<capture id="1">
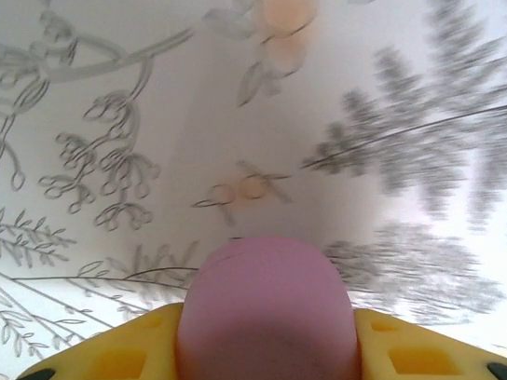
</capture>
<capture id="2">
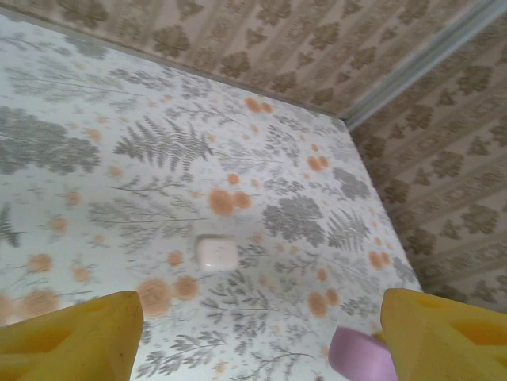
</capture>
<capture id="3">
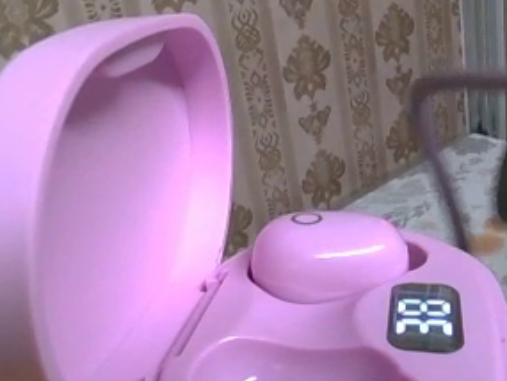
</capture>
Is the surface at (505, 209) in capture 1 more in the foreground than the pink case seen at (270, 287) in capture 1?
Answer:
no
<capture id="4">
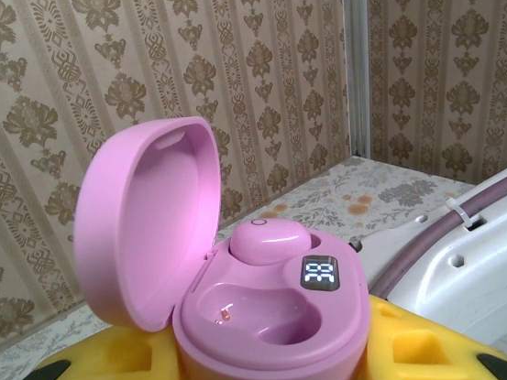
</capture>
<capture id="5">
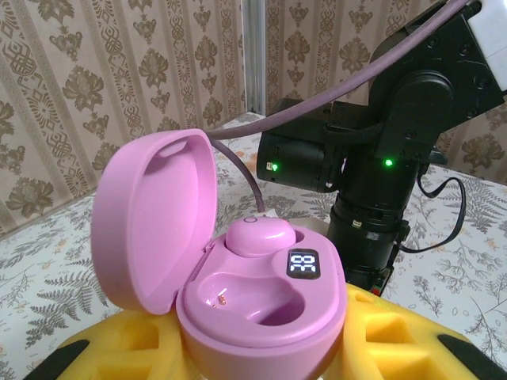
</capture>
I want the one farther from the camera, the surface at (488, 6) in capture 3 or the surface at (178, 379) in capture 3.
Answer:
surface at (488, 6) in capture 3
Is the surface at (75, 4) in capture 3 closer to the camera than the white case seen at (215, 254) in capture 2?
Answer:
no
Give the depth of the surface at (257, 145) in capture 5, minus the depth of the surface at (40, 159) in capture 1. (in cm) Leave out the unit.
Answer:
56.9
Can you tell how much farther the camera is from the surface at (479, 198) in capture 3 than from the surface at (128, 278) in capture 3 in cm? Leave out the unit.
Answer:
66.5
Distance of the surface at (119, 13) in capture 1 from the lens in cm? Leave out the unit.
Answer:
8.5
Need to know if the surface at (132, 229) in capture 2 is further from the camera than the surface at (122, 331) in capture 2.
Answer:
yes
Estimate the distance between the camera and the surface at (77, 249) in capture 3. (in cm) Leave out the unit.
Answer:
7.9
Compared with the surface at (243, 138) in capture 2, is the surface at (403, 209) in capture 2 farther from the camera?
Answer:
yes
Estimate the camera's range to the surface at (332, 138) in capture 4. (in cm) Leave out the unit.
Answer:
93.1
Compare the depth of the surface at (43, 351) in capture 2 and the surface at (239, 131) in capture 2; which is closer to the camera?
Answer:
surface at (43, 351) in capture 2
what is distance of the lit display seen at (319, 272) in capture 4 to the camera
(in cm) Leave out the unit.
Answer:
8.0
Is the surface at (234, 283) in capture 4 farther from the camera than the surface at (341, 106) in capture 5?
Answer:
no
